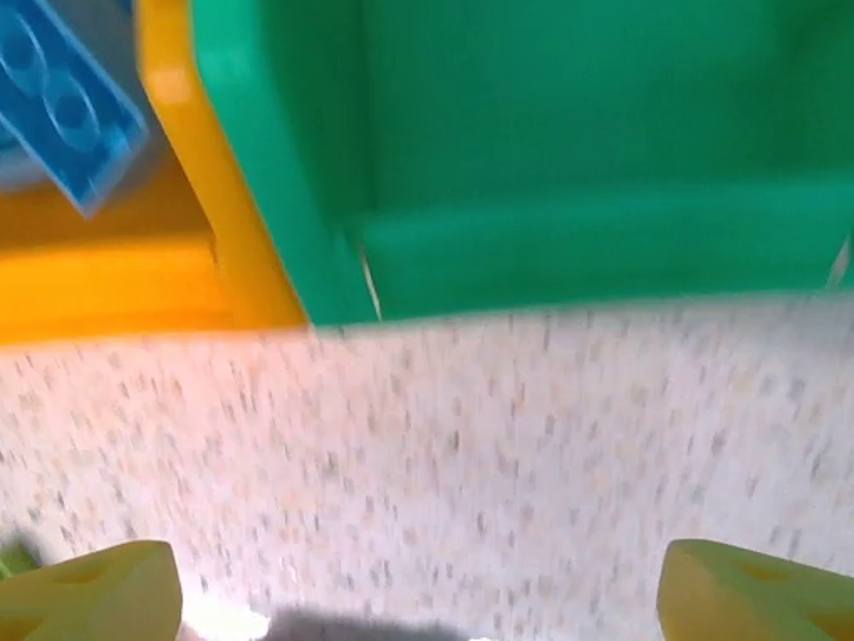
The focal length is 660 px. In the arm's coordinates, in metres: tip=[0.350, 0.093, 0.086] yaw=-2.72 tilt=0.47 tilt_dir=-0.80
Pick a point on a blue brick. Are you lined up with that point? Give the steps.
Blue brick: at (15, 12)
Spot straight below the gripper: (468, 455)
Gap right in the image ≈ -0.087 m
Gap up in the image ≈ 0.099 m
Image right, in the arm's axes = (cos(yaw), sin(yaw)) = (cos(-2.72), sin(-2.72)) = (-0.912, -0.409)
Image up, in the arm's axes = (-sin(yaw), cos(yaw)) = (0.409, -0.912)
Move = gap right × image right + gap up × image up = -0.087 × (-0.912, -0.409) + 0.099 × (0.409, -0.912) = (0.120, -0.055) m
Target = tip + move = (0.350, 0.093) + (0.120, -0.055) = (0.470, 0.038) m
Length of the move = √(0.120² + (-0.055)²) = 0.132 m
Lined up (within 0.02 m)? 0.132 ≥ 0.02, so no
